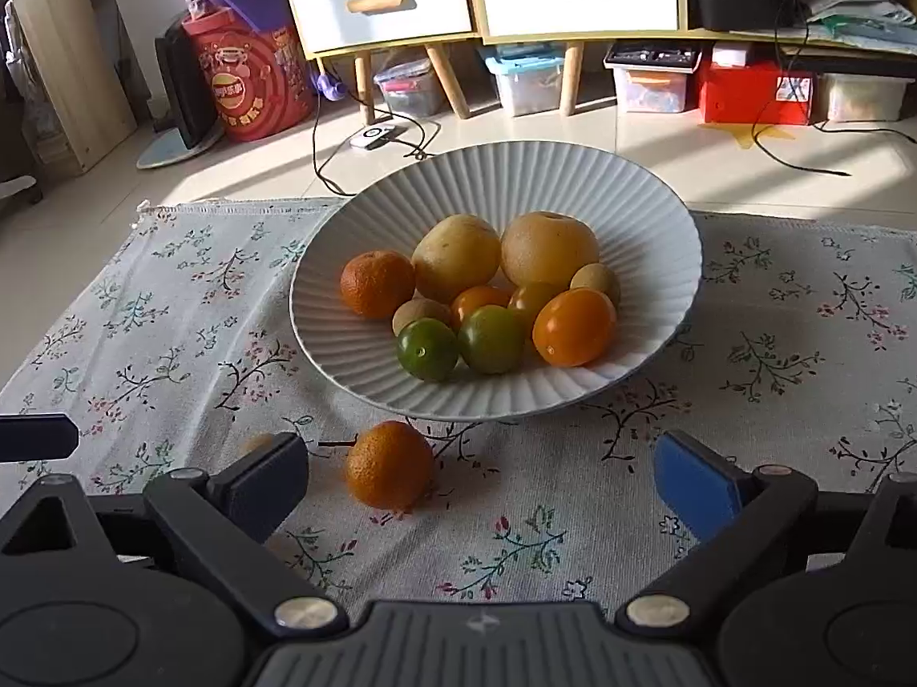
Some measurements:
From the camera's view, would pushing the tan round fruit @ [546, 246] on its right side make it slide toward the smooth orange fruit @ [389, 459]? Yes.
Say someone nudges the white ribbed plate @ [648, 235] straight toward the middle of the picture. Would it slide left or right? Left.
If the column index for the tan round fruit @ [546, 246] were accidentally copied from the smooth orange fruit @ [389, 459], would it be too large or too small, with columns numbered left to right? Too small.
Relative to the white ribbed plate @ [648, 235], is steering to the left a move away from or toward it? Away from.
